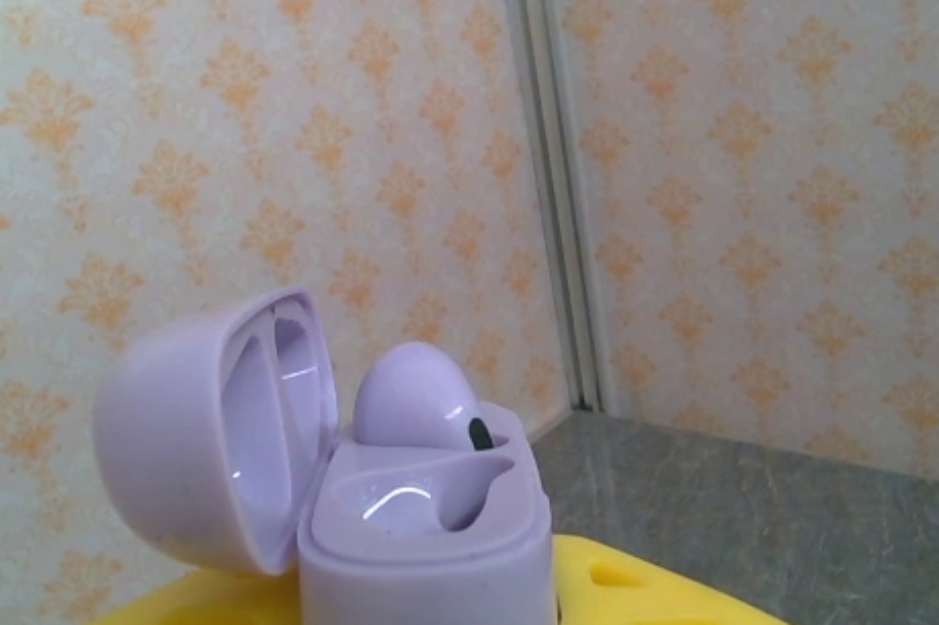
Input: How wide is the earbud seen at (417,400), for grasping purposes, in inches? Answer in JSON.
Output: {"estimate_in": 0.5}
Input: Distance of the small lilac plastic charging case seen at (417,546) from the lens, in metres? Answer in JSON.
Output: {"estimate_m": 0.064}
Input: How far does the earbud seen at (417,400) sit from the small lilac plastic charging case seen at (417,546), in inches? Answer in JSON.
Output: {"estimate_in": 0.8}
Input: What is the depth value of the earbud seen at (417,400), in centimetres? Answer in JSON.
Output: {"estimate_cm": 8.3}
